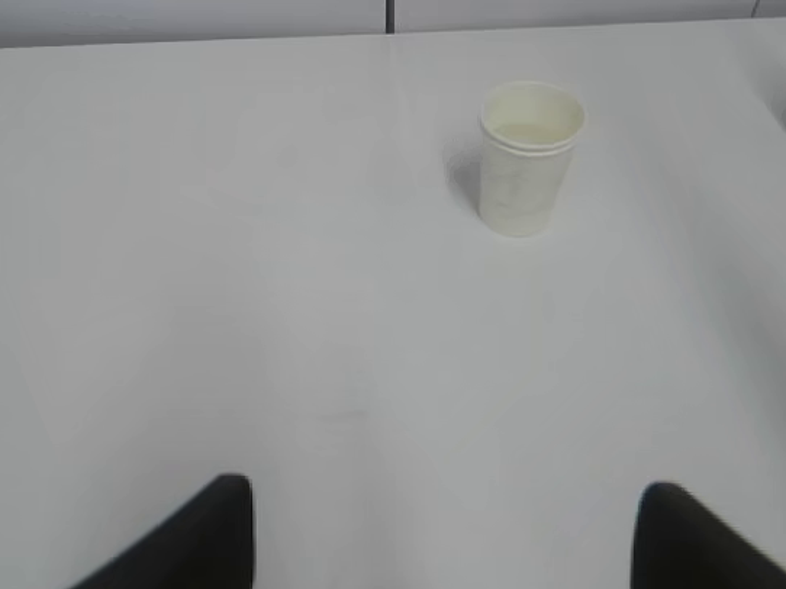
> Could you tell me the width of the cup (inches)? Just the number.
2.2
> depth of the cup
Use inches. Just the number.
18.8
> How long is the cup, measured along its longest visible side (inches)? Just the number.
3.9
